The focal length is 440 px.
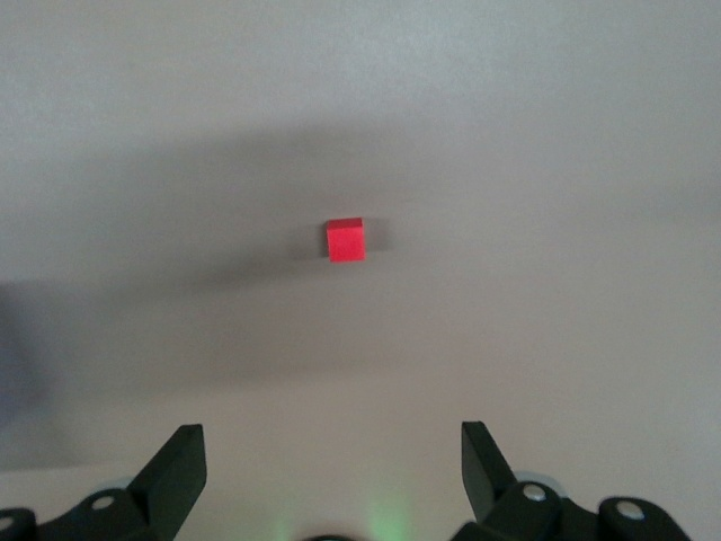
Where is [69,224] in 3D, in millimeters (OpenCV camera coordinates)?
(-303, -49, 445)

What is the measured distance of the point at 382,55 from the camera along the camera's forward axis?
0.395 m

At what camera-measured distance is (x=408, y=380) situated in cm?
53.3

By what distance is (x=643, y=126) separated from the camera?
1.399 ft

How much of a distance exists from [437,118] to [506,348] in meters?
0.278

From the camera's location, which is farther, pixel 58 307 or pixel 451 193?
pixel 58 307

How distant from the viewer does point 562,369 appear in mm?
535

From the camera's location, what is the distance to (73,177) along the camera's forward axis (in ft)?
1.401

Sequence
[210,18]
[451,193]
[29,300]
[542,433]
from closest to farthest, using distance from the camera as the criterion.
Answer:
1. [210,18]
2. [451,193]
3. [29,300]
4. [542,433]

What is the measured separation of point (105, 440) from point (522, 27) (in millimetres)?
663

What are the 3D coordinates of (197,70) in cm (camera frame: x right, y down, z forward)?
(-15.1, -18.4, 39.5)

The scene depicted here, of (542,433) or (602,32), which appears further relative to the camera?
(542,433)

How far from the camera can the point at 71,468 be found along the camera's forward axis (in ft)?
1.865

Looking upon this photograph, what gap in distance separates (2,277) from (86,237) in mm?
109

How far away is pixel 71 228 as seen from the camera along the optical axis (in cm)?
44.6

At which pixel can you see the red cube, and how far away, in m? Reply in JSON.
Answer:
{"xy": [347, 240], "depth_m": 0.427}

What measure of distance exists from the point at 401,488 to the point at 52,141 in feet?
1.910

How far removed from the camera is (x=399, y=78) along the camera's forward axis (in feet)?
1.322
